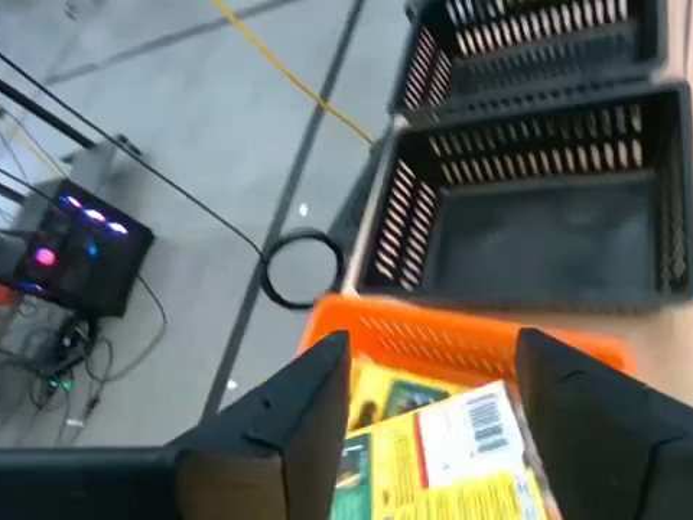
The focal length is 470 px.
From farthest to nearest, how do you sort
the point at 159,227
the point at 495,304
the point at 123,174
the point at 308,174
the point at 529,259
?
1. the point at 123,174
2. the point at 159,227
3. the point at 308,174
4. the point at 529,259
5. the point at 495,304

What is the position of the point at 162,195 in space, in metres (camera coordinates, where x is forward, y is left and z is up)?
(2.536, 0.958, 0.336)

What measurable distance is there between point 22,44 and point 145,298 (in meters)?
4.742

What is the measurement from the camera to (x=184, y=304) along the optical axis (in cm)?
203.2

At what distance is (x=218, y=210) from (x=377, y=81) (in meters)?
0.922

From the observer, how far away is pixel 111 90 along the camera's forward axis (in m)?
3.593

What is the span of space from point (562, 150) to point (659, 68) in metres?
0.060

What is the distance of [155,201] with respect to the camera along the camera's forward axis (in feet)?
8.358

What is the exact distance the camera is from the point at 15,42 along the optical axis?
5440 mm

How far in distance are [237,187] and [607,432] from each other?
224.2 cm

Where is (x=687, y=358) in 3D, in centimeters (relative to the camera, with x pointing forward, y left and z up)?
(31.7, -24.9, -7.2)

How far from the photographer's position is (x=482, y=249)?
281 mm

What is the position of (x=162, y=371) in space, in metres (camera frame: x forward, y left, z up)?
(1.918, 0.728, -0.446)

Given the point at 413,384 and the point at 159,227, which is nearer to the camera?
the point at 413,384

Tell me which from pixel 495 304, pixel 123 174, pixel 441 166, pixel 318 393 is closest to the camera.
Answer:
pixel 318 393

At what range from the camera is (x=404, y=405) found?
0.225 m

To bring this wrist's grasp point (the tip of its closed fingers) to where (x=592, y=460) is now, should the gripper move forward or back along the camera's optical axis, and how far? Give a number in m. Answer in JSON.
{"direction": "back", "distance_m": 0.038}

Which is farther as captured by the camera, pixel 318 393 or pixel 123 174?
pixel 123 174

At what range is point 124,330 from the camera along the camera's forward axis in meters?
2.164

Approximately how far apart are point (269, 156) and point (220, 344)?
88.9 centimetres

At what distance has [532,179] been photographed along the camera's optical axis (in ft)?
0.915

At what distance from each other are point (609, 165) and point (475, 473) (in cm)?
18.2

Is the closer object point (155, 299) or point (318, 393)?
point (318, 393)

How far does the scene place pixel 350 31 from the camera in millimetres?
2331

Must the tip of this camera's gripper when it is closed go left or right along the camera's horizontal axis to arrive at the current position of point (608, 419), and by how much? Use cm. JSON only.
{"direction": "right", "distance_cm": 1.9}

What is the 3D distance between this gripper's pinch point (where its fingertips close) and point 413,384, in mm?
127

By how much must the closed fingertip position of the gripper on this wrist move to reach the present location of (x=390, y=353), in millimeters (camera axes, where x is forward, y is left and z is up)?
(146, -5, -31)
